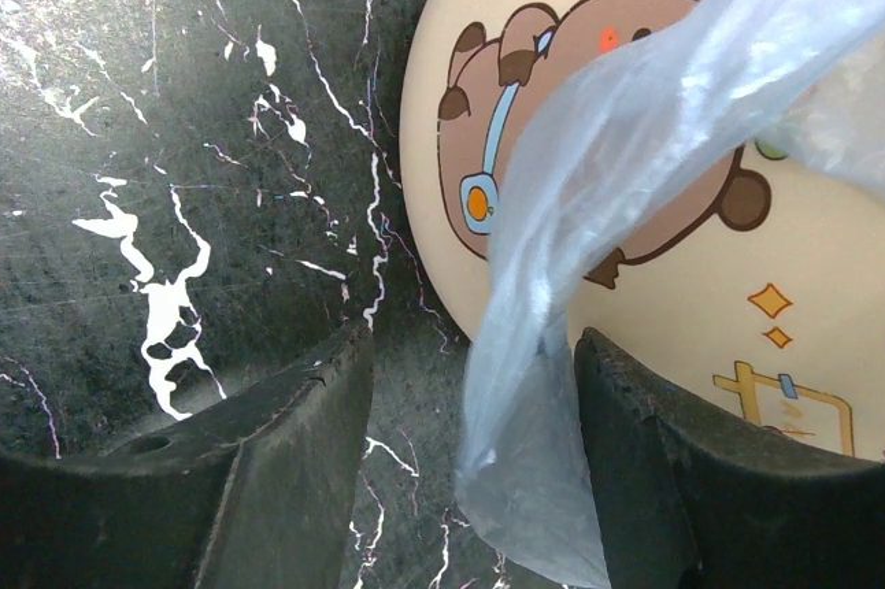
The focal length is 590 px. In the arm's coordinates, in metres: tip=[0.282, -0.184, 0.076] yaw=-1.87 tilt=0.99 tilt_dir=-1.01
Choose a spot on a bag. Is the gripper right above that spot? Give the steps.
Bag: at (596, 165)
Spot straight below the gripper: (471, 336)
Offset right in the picture ≈ -0.003 m
Offset up in the picture ≈ 0.043 m
Picture right, in the arm's axes = (cos(yaw), sin(yaw)) = (cos(-1.87), sin(-1.87)) = (-0.295, -0.956)
Picture up, in the arm's axes = (-sin(yaw), cos(yaw)) = (0.956, -0.295)
Move = offset right · picture right + offset up · picture up = -0.003 · (-0.295, -0.956) + 0.043 · (0.956, -0.295) = (0.042, -0.010) m
Target = tip + move = (0.282, -0.184) + (0.042, -0.010) = (0.324, -0.194) m
Length of the move = √(0.042² + (-0.010)²) = 0.043 m
Lined up (within 0.02 m)? 0.043 ≥ 0.02, so no
